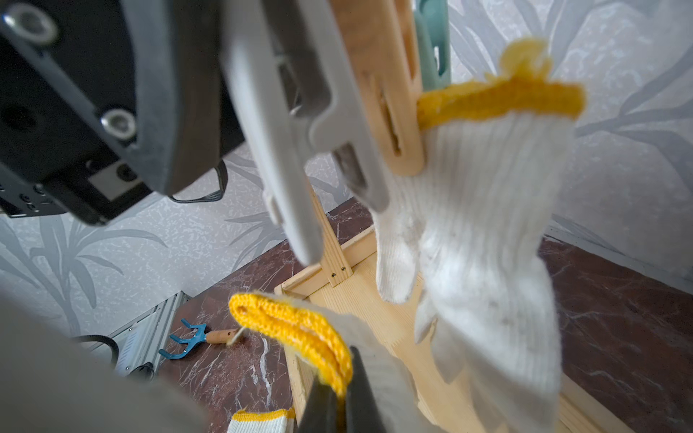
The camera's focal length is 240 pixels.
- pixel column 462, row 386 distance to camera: 0.268 metres.
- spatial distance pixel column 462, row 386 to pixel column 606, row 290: 0.203 metres.
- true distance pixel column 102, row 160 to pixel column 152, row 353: 0.641 metres.
